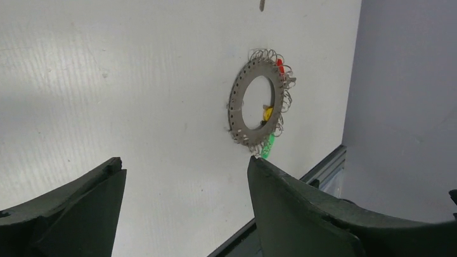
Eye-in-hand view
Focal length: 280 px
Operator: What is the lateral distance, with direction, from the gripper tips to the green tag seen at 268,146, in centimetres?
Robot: Right: 14 centimetres
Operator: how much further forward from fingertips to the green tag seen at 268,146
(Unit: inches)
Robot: 8 inches
